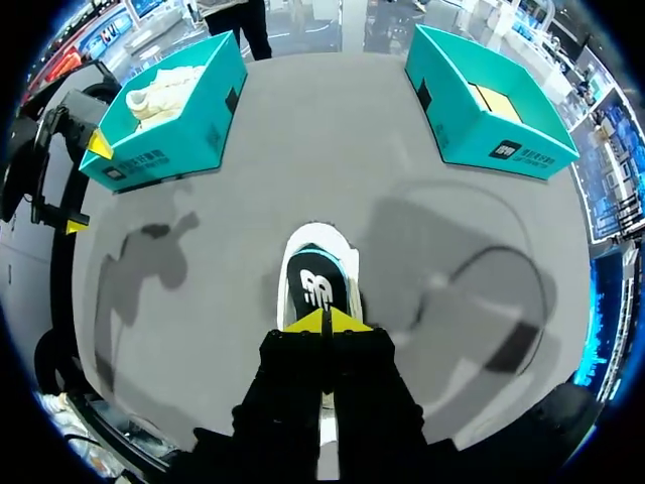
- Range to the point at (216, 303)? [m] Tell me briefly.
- 0.278m, roughly.
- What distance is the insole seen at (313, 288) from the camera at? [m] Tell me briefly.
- Looks like 0.199m.
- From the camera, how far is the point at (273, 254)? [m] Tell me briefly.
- I'd estimate 0.294m.
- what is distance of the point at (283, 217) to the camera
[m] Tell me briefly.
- Roughly 0.307m.
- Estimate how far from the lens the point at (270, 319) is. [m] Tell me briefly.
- Approximately 0.272m.
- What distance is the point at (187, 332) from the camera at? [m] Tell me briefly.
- Roughly 0.265m from the viewpoint.
